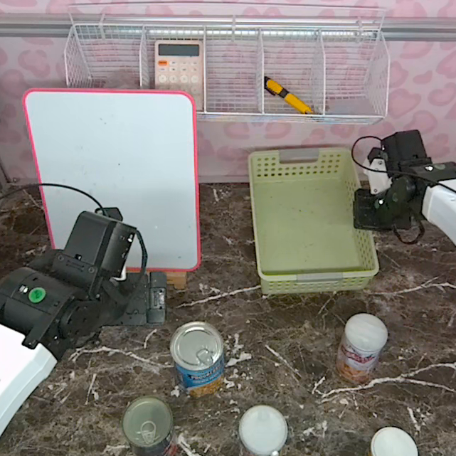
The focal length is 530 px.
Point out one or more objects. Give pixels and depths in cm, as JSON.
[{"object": "pink can white lid", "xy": [366, 333], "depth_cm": 84.9}, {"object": "yellow can white lid", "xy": [263, 430], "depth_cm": 73.8}, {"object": "blue can silver top", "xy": [200, 370], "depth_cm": 82.6}, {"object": "orange can white lid", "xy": [392, 455], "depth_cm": 77.8}, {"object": "dark can silver top", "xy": [146, 421], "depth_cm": 77.7}, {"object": "yellow black utility knife", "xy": [277, 88], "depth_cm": 100.4}]
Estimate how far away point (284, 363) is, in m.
0.948
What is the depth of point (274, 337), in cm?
98.1
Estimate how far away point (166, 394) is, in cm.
91.1
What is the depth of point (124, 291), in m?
0.645
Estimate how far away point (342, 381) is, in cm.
91.9
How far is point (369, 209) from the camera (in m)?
0.915
